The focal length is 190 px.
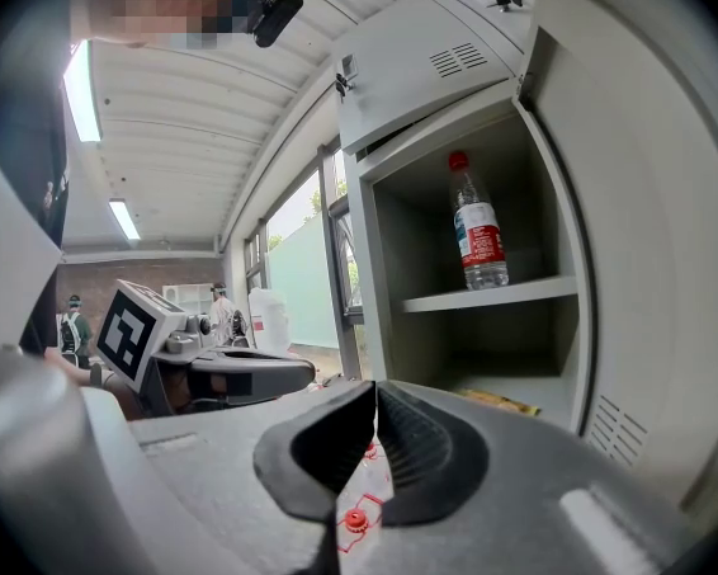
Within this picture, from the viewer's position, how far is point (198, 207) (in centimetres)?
240.2

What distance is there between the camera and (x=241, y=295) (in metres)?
3.251

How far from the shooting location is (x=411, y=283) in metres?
0.392

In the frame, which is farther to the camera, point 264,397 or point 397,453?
point 264,397

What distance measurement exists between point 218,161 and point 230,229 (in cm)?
149.3

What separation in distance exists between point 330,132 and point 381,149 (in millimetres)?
1620

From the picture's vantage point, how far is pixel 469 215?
237mm

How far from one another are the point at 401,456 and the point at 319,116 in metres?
1.851

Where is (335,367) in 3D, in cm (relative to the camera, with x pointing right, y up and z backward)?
(-21.6, -72.2, -165.6)

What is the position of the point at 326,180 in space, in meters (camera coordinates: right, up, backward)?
(-0.276, 0.886, -1.473)

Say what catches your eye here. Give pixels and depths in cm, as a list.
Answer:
- bottle [478, 235]: 23.3 cm

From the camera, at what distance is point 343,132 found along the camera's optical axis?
262 millimetres

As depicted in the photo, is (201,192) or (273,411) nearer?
(273,411)

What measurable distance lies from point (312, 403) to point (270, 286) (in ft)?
9.300

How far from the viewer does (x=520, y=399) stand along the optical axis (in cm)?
25.4

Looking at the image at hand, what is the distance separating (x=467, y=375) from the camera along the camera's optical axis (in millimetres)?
403

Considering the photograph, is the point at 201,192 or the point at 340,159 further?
the point at 201,192

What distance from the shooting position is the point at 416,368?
0.351 meters
